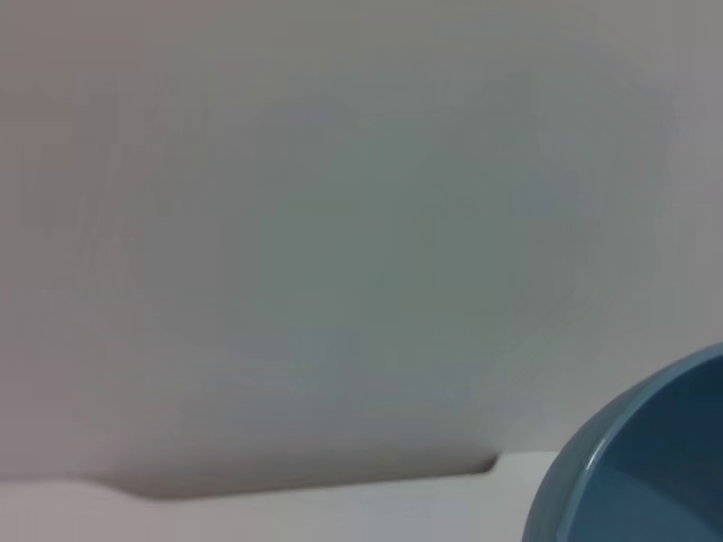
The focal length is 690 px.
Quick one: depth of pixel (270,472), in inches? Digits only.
19.4
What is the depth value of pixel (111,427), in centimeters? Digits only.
40.6
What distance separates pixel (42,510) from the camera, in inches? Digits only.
15.1
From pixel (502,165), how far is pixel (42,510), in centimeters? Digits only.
34.2
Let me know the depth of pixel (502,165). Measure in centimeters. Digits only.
44.7
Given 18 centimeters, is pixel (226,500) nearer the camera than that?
nope
